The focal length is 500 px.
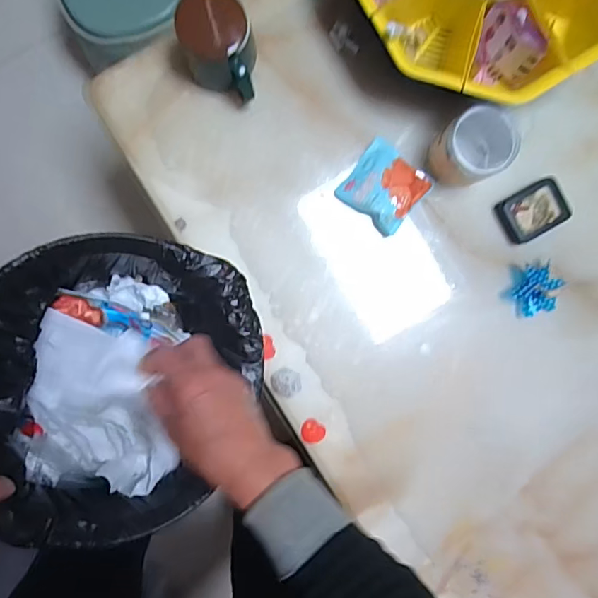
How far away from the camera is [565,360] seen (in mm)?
713

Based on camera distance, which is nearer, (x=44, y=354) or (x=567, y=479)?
(x=44, y=354)

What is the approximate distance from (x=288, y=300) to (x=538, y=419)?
0.396 metres

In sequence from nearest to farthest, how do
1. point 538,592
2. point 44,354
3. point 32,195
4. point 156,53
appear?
point 44,354, point 156,53, point 538,592, point 32,195

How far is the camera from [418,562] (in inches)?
27.91

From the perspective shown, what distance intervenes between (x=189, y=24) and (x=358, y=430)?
556mm

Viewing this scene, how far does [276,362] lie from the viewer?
68.3cm

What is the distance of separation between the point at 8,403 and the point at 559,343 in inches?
26.71

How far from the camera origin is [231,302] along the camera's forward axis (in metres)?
0.496

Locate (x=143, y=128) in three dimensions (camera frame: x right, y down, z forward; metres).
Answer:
(-0.205, -0.225, 0.658)

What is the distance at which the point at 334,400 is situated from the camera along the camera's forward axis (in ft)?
2.281

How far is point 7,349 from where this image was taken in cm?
41.1

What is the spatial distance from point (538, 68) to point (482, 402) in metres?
0.446

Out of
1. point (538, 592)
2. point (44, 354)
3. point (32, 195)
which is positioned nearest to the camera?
point (44, 354)

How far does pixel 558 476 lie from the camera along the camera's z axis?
2.389 feet

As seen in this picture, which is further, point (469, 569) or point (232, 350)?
point (469, 569)

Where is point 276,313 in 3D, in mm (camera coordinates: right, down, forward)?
(-30, 20, 682)

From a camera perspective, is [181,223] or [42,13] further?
[42,13]

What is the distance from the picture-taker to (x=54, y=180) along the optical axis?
117.0 cm

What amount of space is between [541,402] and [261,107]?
0.568 meters

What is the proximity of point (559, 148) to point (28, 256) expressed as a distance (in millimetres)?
678

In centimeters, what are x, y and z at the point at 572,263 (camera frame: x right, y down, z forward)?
(38.4, -5.0, 70.2)

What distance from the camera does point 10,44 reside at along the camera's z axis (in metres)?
1.186
